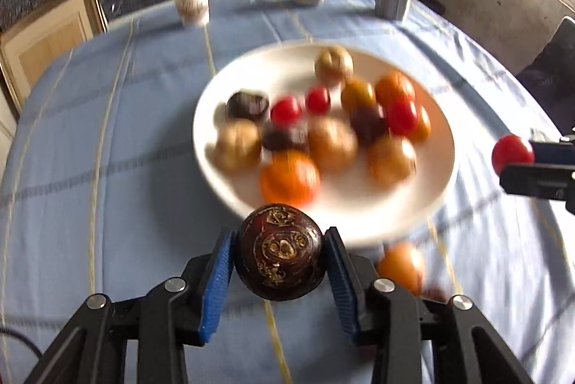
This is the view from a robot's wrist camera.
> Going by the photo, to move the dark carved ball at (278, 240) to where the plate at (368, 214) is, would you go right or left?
right
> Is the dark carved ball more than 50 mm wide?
no
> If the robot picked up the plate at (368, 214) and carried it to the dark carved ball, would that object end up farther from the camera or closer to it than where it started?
closer
